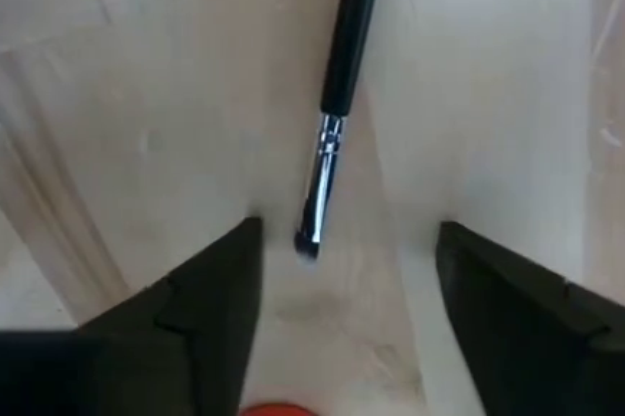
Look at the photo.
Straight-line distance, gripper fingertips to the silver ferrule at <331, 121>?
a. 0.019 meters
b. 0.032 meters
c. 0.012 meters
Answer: b. 0.032 meters
